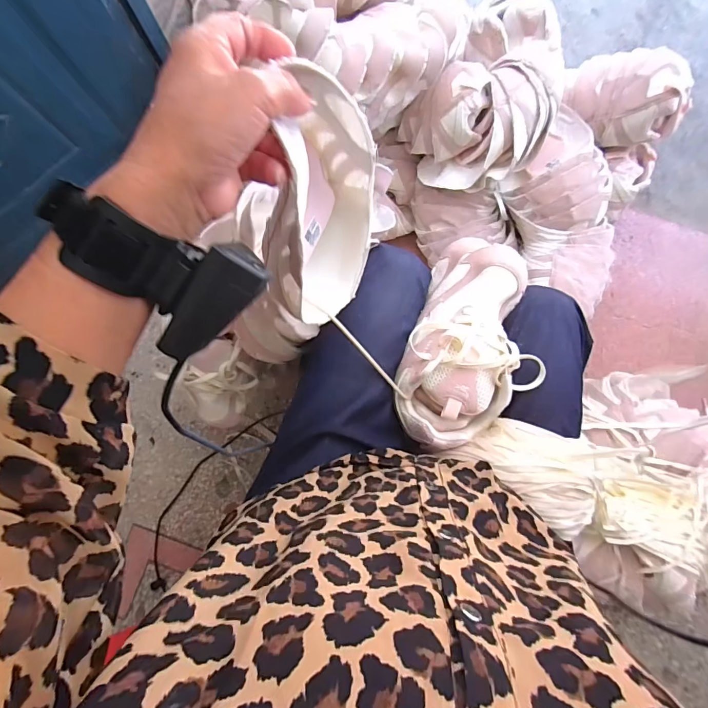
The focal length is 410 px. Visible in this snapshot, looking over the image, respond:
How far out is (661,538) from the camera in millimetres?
704

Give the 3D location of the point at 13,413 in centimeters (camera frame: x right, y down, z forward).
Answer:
(-15.3, 2.7, 18.5)

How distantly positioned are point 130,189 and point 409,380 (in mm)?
327

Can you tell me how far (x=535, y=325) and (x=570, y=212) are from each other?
0.365m

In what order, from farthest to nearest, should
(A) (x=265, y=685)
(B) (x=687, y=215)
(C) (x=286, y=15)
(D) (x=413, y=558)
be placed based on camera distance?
(B) (x=687, y=215), (C) (x=286, y=15), (D) (x=413, y=558), (A) (x=265, y=685)

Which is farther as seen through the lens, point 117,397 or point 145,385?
point 145,385

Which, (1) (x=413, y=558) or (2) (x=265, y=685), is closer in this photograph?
(2) (x=265, y=685)

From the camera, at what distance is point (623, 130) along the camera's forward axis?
72.4 cm

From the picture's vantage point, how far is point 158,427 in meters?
0.896

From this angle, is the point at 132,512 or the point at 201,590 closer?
the point at 201,590

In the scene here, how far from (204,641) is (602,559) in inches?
31.45

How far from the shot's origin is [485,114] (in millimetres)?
734

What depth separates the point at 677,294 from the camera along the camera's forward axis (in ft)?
3.070

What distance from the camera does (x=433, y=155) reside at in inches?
30.78

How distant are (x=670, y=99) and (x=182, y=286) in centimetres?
84.4

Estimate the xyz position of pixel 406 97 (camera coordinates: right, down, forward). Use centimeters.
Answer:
(8.8, -43.5, 69.8)

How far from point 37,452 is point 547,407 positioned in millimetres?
446

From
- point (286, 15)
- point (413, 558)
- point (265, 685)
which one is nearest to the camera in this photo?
point (265, 685)

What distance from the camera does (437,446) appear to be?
453 mm

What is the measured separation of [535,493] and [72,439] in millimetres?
400

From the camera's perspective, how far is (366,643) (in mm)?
185

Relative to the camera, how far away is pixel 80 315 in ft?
0.630

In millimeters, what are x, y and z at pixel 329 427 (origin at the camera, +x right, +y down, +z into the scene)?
(-26, 78, 438)
